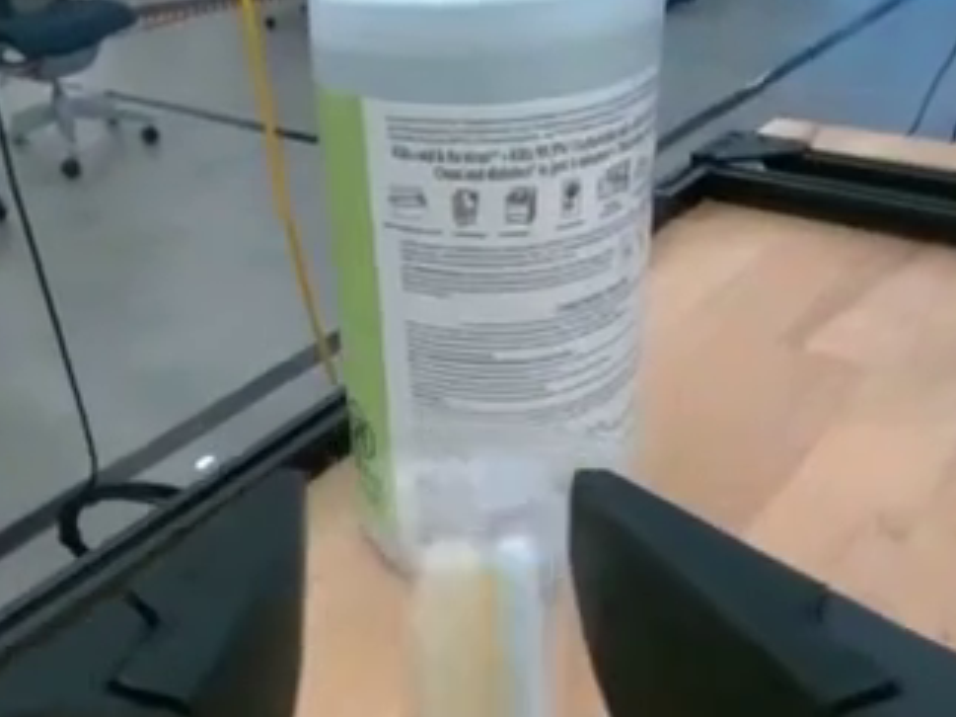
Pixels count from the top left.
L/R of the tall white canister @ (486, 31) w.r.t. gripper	right
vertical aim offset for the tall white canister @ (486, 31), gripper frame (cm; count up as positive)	4.5
